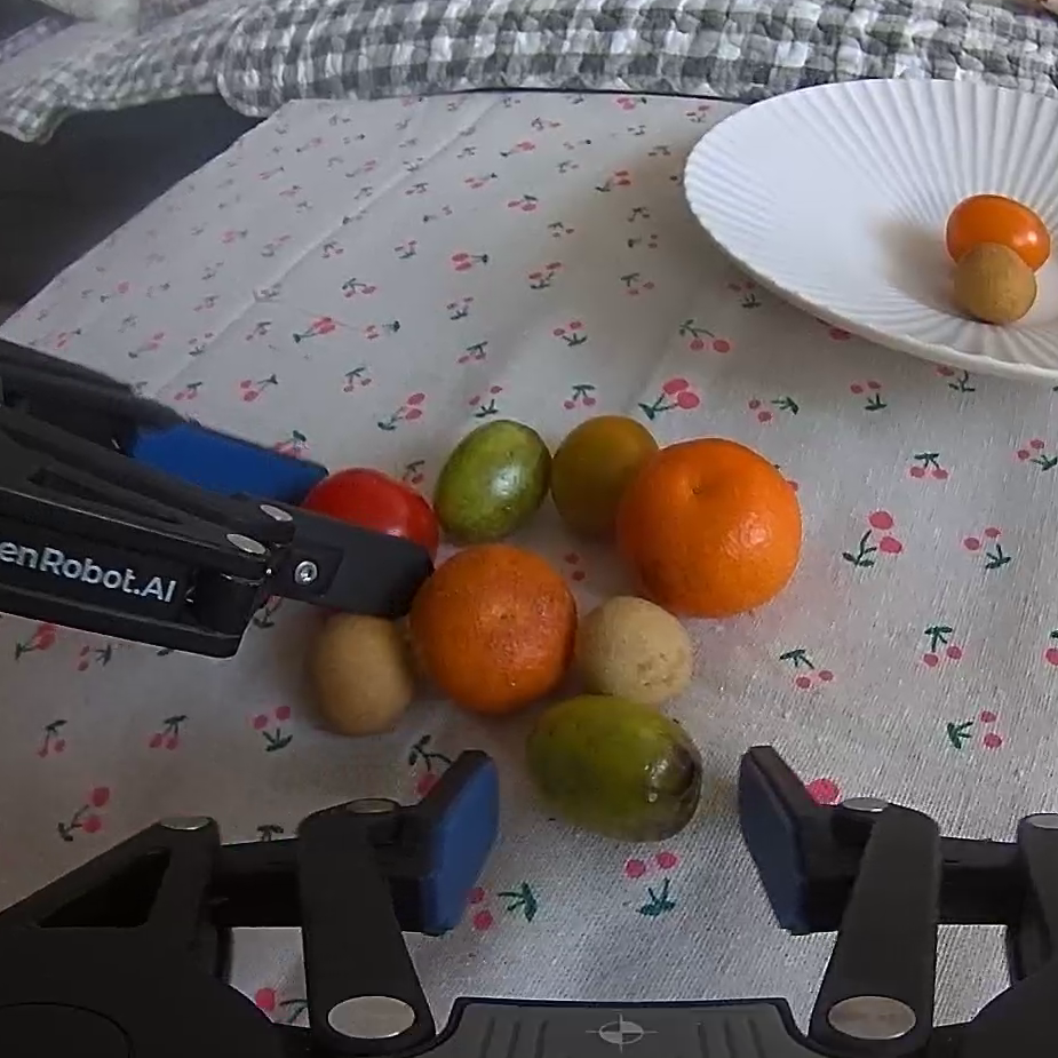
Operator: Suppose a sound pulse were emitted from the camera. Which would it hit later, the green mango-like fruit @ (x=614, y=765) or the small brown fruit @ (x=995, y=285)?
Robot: the small brown fruit
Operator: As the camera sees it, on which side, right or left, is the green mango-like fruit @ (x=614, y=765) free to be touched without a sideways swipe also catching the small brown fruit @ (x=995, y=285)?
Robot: left
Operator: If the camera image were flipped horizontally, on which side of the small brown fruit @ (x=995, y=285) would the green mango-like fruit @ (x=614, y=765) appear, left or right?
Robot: right
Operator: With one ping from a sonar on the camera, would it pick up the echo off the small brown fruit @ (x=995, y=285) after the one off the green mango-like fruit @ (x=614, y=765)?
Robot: yes
